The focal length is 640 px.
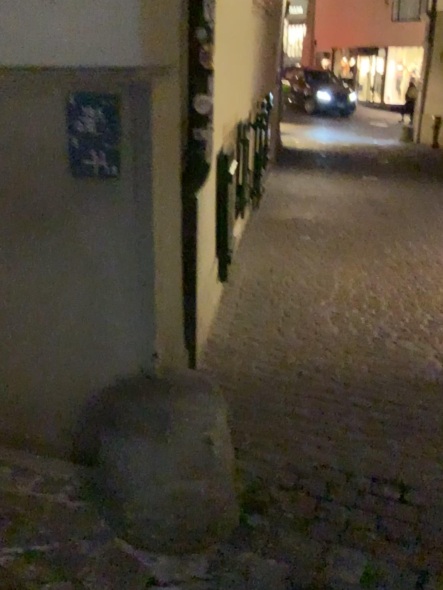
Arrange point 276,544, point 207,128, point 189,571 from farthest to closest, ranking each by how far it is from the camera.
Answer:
point 207,128, point 276,544, point 189,571

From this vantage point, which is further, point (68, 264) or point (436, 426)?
point (436, 426)

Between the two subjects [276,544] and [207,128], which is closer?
[276,544]

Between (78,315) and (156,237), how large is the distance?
1.27ft

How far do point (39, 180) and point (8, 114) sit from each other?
0.20 metres

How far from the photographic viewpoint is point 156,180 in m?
2.09

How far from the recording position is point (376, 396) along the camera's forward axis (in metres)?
2.95

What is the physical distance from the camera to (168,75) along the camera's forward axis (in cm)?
213

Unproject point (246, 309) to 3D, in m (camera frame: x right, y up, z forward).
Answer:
(0.15, -0.09, 3.95)

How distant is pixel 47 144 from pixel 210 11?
1.18 metres

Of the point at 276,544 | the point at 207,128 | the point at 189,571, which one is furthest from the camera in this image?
the point at 207,128

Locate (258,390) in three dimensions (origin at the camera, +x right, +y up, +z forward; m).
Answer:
(0.17, -0.43, 2.94)

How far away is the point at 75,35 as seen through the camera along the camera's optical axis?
1696 millimetres

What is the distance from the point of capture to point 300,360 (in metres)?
3.28

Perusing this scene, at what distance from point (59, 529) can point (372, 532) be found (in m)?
0.96

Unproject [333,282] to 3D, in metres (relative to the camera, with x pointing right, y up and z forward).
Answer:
(0.80, 0.09, 4.56)

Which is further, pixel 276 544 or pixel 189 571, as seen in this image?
pixel 276 544

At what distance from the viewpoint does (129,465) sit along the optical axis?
1867 mm

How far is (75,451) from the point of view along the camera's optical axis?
6.91 feet

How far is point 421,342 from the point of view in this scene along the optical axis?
3582mm

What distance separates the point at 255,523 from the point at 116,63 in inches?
57.2

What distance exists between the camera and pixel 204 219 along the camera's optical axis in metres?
3.61

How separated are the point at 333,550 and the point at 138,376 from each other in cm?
78
